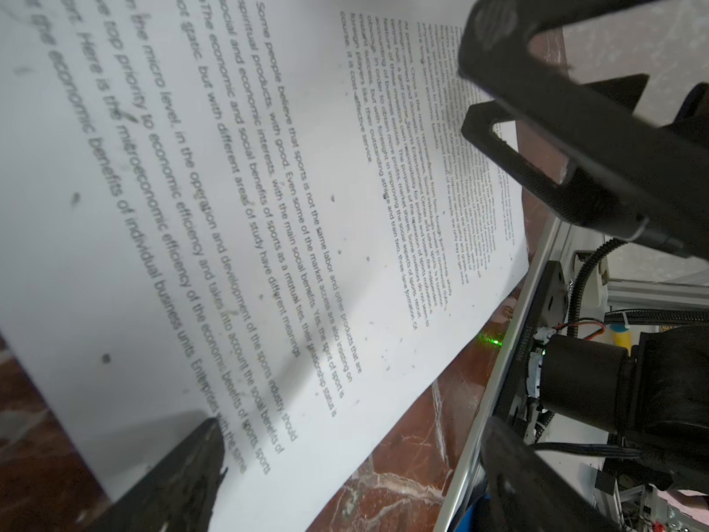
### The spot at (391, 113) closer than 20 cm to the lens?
yes

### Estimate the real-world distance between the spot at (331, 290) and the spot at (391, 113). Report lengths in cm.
8.5 cm

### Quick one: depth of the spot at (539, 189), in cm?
16.0 cm

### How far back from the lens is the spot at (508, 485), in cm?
7.9 cm

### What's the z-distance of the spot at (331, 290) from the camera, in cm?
12.5 cm

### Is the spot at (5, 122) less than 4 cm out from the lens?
no

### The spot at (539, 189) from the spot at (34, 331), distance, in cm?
20.2 cm

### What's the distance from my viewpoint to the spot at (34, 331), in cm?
6.8 cm

